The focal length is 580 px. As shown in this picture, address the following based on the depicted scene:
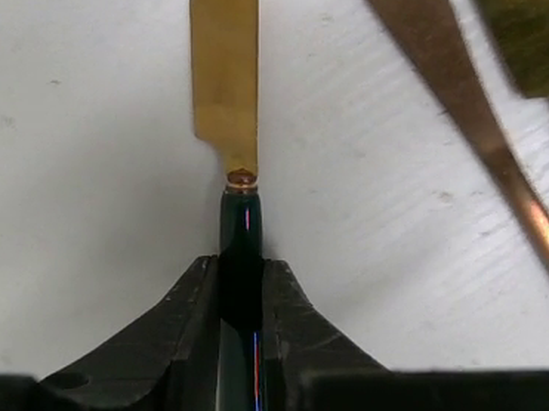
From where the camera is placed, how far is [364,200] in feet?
0.467

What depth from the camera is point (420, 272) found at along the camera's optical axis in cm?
14.9

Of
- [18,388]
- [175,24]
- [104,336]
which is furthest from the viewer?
[104,336]

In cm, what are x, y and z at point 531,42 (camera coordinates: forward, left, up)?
(12.8, -5.7, 3.6)

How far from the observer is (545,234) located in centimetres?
14.2

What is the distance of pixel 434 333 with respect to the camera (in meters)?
0.155

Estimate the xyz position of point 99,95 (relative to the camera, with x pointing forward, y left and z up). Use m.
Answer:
(0.134, 0.041, 0.026)

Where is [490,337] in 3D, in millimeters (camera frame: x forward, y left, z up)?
(155, -58, -35)

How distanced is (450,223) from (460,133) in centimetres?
2.3

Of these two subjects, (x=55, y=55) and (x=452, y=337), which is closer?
(x=55, y=55)

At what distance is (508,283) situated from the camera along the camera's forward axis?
0.150 metres

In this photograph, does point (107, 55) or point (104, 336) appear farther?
point (104, 336)

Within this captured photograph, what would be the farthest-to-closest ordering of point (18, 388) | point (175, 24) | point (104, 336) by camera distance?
point (104, 336)
point (175, 24)
point (18, 388)

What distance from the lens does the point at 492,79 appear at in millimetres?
133

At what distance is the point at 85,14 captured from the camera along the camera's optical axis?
5.03 inches

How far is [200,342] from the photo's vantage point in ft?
0.329

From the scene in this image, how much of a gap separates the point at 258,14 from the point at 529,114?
0.219 feet

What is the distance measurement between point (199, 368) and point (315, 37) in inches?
2.99

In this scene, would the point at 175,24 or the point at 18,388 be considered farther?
the point at 175,24

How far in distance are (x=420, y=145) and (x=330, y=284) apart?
0.042m

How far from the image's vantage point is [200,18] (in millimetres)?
127

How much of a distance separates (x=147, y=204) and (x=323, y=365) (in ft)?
0.252
